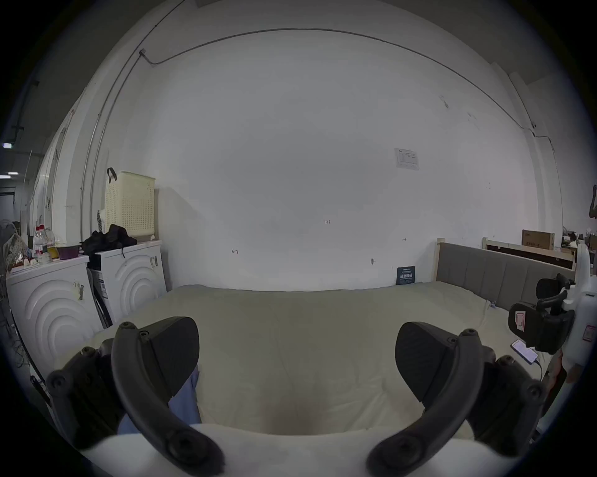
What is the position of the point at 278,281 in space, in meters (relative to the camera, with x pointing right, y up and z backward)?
(-0.146, -0.300, -1.207)

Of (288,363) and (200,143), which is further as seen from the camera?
(200,143)

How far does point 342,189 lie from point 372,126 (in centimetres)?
60.1

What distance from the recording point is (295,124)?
110.7 centimetres

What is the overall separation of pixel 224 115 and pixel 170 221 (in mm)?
947

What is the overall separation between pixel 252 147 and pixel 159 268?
112.8 cm

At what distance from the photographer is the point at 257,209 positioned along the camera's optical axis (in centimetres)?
116.5

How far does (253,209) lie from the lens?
45.88 inches

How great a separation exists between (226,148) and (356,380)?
1481 millimetres

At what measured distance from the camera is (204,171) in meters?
1.136

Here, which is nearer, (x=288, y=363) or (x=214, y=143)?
(x=288, y=363)

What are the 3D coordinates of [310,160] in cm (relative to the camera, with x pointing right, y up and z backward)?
(7.9, 54.1, -113.6)

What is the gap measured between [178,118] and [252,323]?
172.6 centimetres

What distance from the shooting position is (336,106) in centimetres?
109.0

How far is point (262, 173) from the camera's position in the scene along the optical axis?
1.143m

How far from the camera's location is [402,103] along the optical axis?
3.546 ft

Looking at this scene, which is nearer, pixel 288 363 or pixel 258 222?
pixel 288 363

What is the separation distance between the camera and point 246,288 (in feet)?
3.973

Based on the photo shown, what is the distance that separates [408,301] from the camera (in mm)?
864

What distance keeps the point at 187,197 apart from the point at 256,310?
3.224 ft

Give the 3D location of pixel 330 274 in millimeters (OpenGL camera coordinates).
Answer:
(217, -245, -1204)
